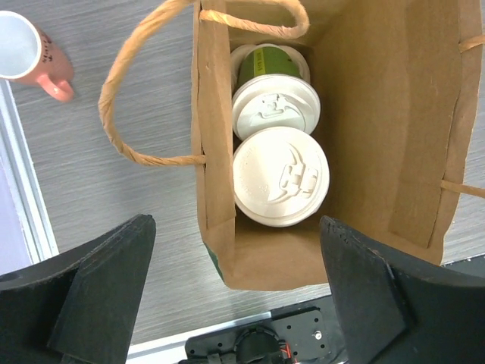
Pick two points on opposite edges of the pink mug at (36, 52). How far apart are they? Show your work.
Real size ≈ 5.8 cm
Edges: (25, 84), (44, 33)
Size in the image = sqrt((44 - 25)^2 + (84 - 33)^2) = 54 px
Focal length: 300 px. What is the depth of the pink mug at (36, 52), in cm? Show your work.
Distance = focal length * real size / size in the image = 300 * 5.8 / 54 = 32.2 cm
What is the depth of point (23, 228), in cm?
43.3
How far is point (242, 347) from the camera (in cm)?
38.6
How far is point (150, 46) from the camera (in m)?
0.40
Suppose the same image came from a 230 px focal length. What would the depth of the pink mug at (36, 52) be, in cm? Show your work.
Distance = focal length * real size / size in the image = 230 * 5.8 / 54 = 24.7 cm
